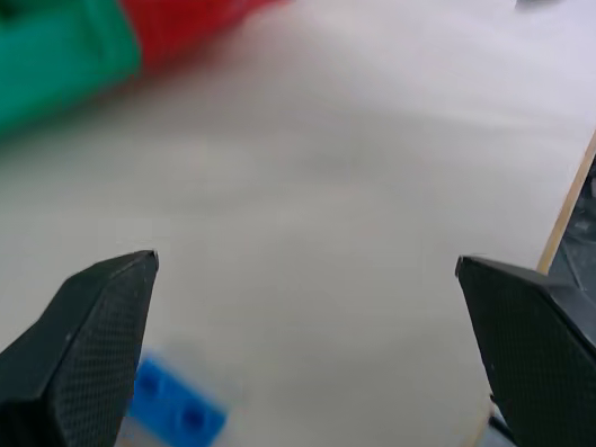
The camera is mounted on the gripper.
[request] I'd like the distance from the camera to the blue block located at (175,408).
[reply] 12.5 centimetres
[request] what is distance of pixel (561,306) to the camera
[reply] 7.0 centimetres
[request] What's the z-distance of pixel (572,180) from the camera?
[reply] 26.1 centimetres
